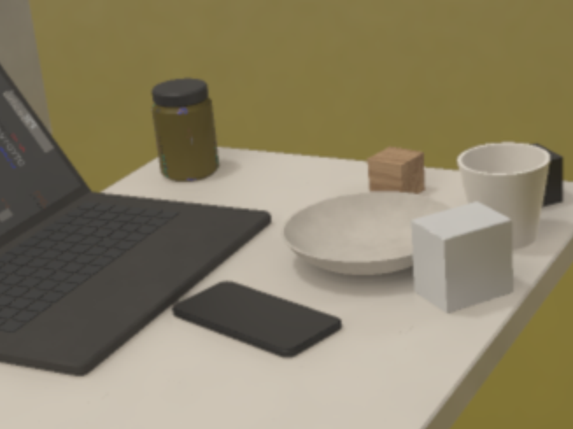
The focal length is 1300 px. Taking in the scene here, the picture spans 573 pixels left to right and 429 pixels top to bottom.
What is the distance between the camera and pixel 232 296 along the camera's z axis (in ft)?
3.65

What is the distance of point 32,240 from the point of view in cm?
125.7

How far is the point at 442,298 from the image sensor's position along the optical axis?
1.06 metres

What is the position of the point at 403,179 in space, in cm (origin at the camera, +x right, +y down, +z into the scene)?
(11.6, -3.5, 128.8)

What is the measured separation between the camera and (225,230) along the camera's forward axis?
1.24 metres

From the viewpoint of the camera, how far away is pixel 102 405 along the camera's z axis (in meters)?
0.98

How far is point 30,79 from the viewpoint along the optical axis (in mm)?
1586

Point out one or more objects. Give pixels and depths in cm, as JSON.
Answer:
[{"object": "phone", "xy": [258, 319], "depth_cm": 106.8}, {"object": "jar", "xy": [184, 130], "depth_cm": 137.6}, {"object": "cup", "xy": [507, 188], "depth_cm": 113.6}, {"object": "box", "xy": [463, 256], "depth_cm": 105.2}]

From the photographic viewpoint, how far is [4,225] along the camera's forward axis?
1266mm

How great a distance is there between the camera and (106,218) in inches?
50.95

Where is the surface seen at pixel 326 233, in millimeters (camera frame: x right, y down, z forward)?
(38, 18, 1217)
